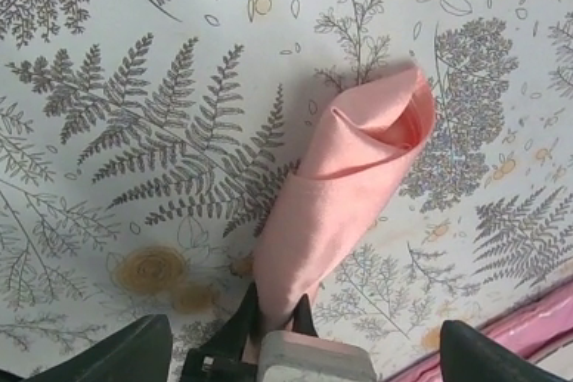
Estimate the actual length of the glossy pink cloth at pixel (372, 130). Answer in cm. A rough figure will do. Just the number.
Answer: 15
